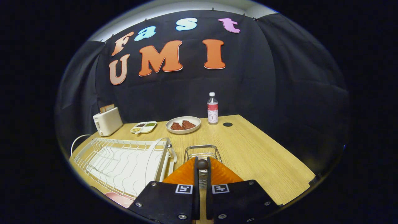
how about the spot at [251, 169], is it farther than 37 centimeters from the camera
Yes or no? no
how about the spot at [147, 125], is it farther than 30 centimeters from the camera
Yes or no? yes
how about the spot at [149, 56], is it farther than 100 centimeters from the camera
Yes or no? no
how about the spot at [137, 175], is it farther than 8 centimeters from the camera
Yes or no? yes
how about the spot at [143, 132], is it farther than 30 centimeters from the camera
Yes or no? yes
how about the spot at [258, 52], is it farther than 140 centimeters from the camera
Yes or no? no
